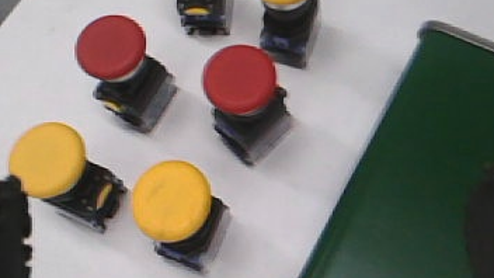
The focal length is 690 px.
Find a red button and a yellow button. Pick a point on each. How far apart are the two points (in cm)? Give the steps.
Red button: pixel (240, 72), depth ≈ 34.2 cm
Yellow button: pixel (171, 195), depth ≈ 31.8 cm
Difference in the image plane ≈ 6.5 cm
Depth difference = 34.2 - 31.8 = 2.4 cm
Distance = √(difference in the image plane² + depth difference²) = √(6.5² + 2.4²) = 6.9 cm
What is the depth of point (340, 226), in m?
0.309
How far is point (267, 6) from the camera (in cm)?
37.9
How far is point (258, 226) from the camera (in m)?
0.381
